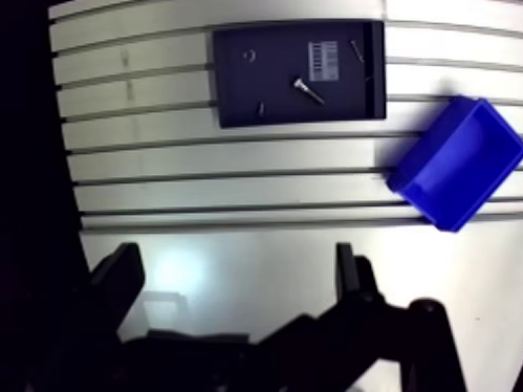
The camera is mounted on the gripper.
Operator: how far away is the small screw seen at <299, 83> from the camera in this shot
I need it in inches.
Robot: Roughly 18.8 inches from the viewpoint.
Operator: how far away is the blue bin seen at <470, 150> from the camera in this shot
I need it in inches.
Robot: Roughly 21.1 inches from the viewpoint.
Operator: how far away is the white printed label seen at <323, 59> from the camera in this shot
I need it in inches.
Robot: Roughly 19.0 inches from the viewpoint.
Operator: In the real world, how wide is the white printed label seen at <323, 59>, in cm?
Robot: Maybe 3.6 centimetres.
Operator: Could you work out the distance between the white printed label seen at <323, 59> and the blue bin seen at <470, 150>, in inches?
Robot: Best guess: 9.5 inches.
